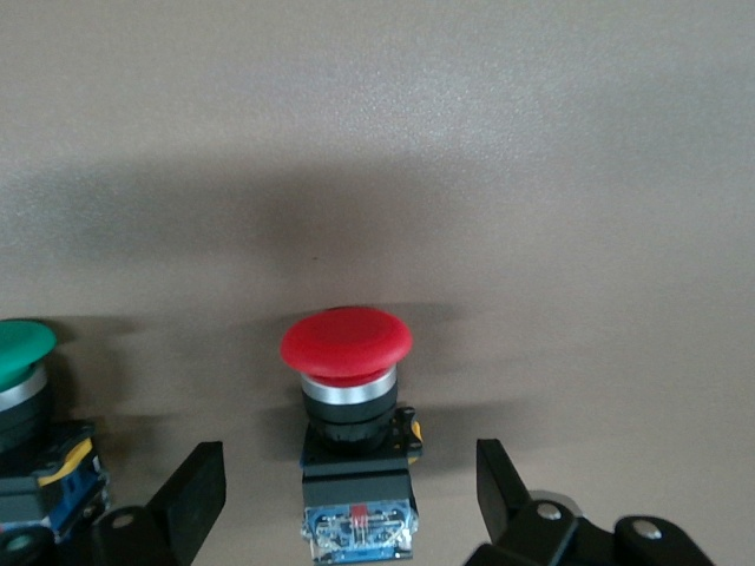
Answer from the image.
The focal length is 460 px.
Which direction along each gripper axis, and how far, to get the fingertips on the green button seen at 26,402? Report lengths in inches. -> 3.8 in left, 1.1 in up and 1.0 in back, relative to the hand.
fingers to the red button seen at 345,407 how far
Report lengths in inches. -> Approximately 1.4 in.
